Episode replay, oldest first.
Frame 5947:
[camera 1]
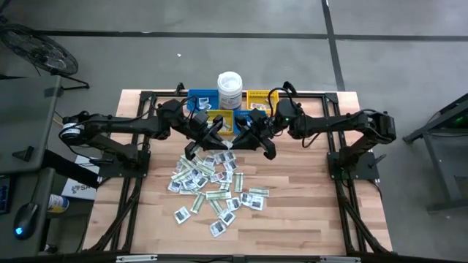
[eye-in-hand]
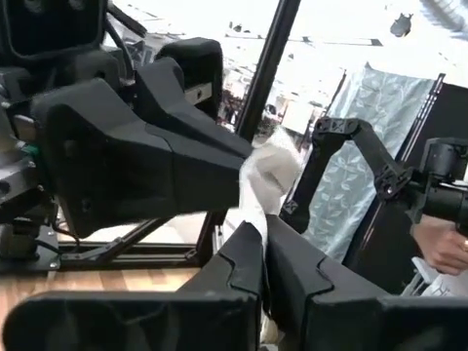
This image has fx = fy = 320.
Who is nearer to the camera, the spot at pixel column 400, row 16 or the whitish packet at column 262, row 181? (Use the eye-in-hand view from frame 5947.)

The whitish packet at column 262, row 181

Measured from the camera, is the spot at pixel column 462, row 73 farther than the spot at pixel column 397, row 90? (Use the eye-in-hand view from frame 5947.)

Yes

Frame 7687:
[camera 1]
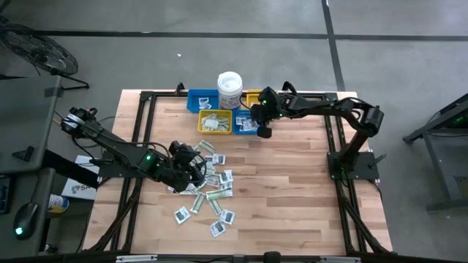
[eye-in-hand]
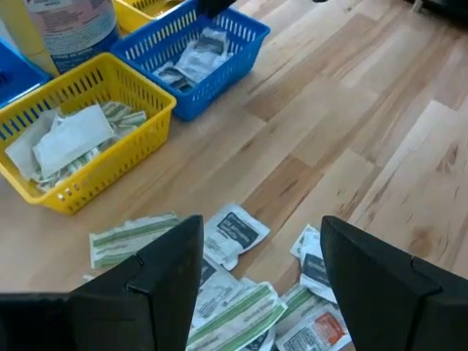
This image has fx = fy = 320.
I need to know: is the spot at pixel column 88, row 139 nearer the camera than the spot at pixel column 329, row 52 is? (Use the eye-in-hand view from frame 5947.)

Yes

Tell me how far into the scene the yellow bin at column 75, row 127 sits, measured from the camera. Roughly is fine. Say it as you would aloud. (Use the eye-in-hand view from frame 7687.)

One foot

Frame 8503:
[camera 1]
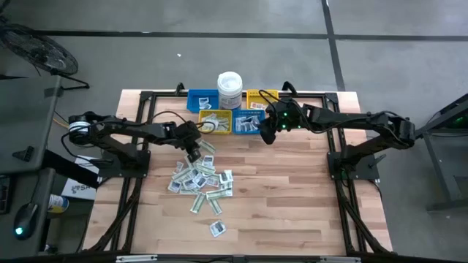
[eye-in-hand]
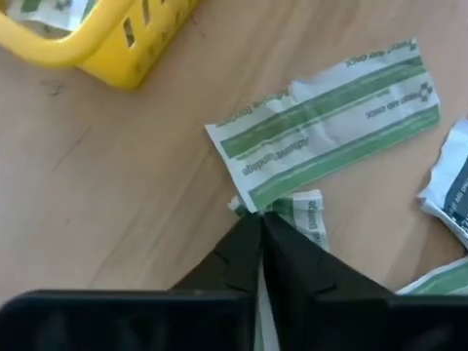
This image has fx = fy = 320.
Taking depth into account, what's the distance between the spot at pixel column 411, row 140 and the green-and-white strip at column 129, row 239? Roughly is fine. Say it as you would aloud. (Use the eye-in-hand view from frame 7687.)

One foot

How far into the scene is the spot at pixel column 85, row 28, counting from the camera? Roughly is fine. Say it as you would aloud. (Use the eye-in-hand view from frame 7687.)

One foot

